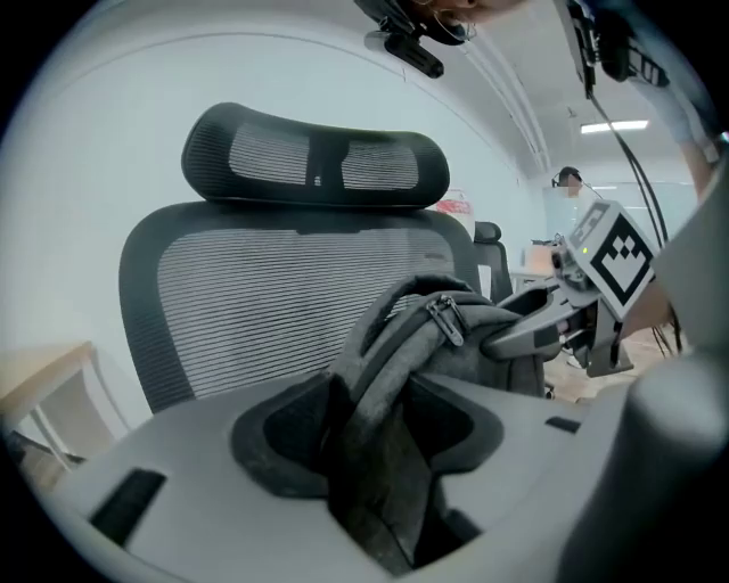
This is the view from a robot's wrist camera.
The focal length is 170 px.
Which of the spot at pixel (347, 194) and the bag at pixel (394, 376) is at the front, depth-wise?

the bag at pixel (394, 376)

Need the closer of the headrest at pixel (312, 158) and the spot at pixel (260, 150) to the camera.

the spot at pixel (260, 150)

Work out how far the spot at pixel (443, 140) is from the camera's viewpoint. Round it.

90 cm

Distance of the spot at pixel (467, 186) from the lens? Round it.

105 cm

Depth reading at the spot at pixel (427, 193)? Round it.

25 cm

